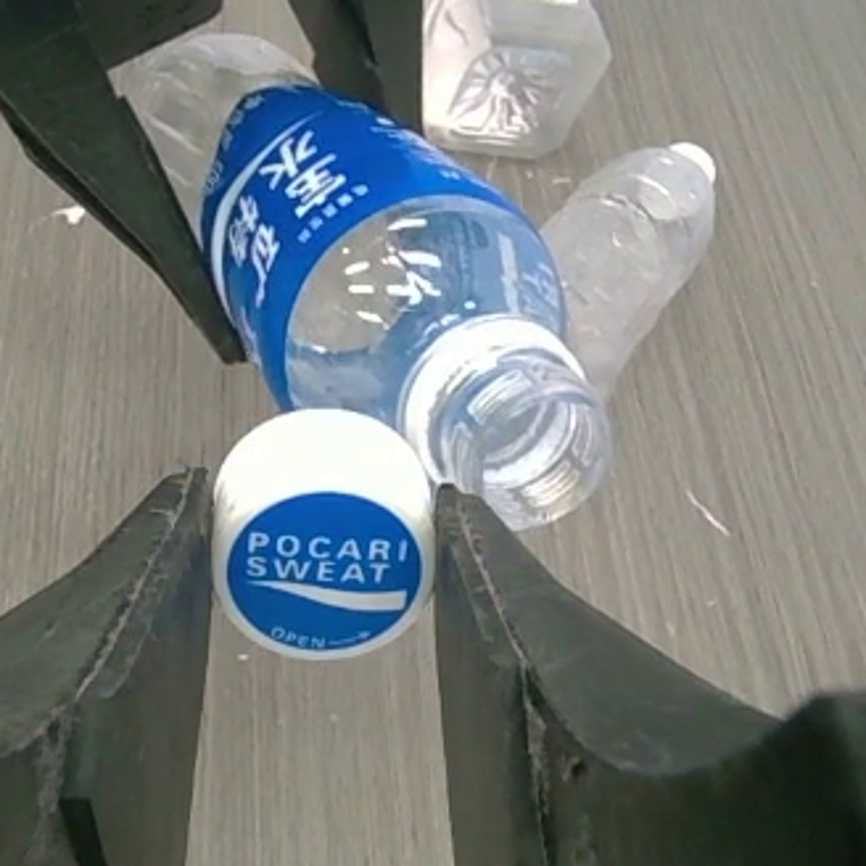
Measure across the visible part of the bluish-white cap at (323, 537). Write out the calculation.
True size ≈ 3.2 cm
Edges: (323, 410), (323, 658)
Size in pixels = 658 - 410 = 248 px
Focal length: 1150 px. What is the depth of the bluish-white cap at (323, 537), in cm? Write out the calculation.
Distance from the camera = focal length · true size / size in pixels = 1150 · 3.2 / 248 = 14.8 cm
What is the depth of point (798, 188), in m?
0.634
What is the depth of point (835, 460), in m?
0.524
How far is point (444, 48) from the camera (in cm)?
52.1
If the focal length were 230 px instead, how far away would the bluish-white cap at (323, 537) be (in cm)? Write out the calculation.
Distance from the camera = focal length · true size / size in pixels = 230 · 3.2 / 248 = 3.0 cm
